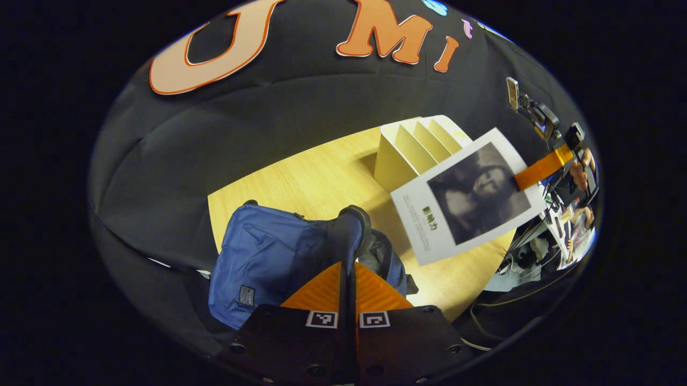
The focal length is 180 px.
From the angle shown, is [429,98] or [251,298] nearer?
[251,298]

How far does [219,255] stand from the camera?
28.8 cm

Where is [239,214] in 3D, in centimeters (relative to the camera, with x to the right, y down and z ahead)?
(-23.2, 4.8, 33.8)

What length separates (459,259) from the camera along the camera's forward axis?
405 millimetres

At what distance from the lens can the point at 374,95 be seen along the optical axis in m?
0.543

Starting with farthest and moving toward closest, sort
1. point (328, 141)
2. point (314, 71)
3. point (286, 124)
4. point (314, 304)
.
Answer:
point (328, 141) → point (286, 124) → point (314, 71) → point (314, 304)

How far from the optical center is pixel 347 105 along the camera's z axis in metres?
0.546

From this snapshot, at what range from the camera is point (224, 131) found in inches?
14.12

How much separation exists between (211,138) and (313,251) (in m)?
0.429

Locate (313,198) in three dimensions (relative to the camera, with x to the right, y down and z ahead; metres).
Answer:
(-0.089, 0.009, 0.529)

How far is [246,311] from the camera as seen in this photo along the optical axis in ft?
0.751

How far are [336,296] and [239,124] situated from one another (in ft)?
1.618

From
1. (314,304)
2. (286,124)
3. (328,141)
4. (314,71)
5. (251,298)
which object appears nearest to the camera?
(314,304)

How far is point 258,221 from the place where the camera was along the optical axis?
1.137 ft

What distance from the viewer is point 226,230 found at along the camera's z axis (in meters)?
0.314

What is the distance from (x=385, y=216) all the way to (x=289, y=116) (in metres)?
0.453

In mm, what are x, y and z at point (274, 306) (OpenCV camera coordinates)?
(-35, 66, 67)

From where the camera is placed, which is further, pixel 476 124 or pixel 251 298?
pixel 476 124

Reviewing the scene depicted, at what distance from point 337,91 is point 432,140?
0.362 m

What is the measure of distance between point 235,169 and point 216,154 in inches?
4.26

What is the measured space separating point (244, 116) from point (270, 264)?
422mm

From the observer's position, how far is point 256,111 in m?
0.373

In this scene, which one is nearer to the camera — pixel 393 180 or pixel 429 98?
pixel 393 180
